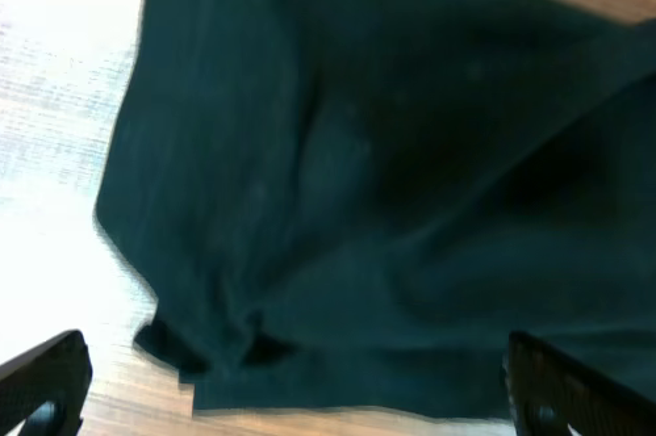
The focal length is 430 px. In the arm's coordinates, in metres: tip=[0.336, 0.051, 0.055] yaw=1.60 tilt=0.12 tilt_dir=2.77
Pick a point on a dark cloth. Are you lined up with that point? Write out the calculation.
Dark cloth: at (410, 180)
Spot straight below the gripper: (289, 236)
Offset right in the image ~ 0.042 m
Offset up in the image ~ 0.021 m
Image right, in the arm's axes = (cos(yaw), sin(yaw)) = (cos(1.60), sin(1.60)) = (-0.029, 1.000)
Image up, in the arm's axes = (-sin(yaw), cos(yaw)) = (-1.000, -0.029)
Move = offset right * image right + offset up * image up = 0.042 * (-0.029, 1.000) + 0.021 * (-1.000, -0.029) = (-0.022, 0.041) m
Target = tip + move = (0.336, 0.051) + (-0.022, 0.041) = (0.314, 0.092) m
Length of the move = sqrt((-0.022)**2 + 0.041**2) = 0.047 m
Lined up (within 0.02 m)? 0.047 >= 0.02, so no
